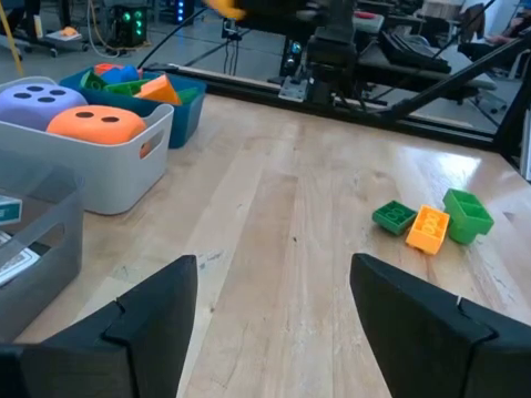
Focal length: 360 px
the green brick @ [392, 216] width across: 3.8 centimeters.
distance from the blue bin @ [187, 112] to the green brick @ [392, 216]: 29.3 centimeters.
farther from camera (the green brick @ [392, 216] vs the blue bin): The blue bin.
